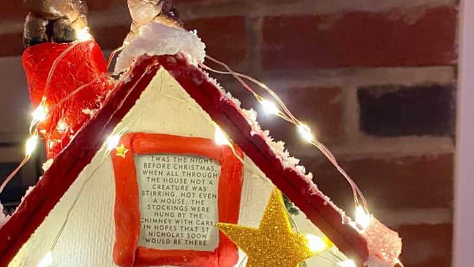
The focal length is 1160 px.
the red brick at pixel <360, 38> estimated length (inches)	8
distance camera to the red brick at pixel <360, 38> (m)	1.18
